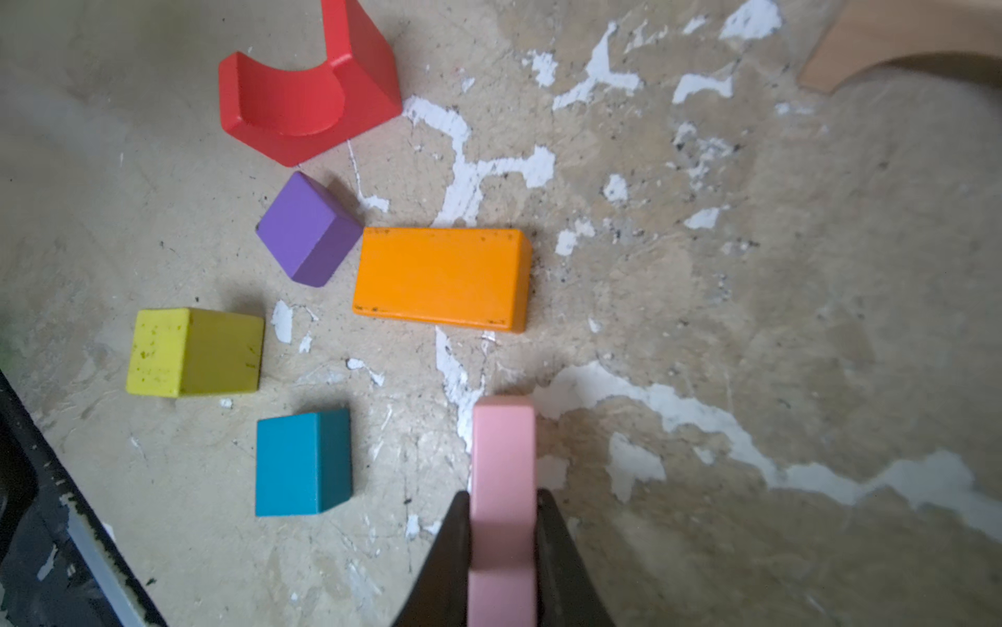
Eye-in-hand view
Estimate the width of the teal cube at column 301, row 461: is it above 2 centimeters? Answer yes or no.
yes
Would a person carrying the pink block at column 502, row 434 over to the yellow-green cube at column 189, row 351 have to move it toward the right or the left side of the photo?
left
The pink block at column 502, row 434 is the target. Which way does the teal cube at column 301, row 461 have to move in the image to reach it, right or left?
right
For the red arch to end up at the pink block at column 502, row 434, does it shift right or left?
right
right or left: where does the pink block at column 502, row 434 have to go to get to the purple cube at column 303, row 228?
left
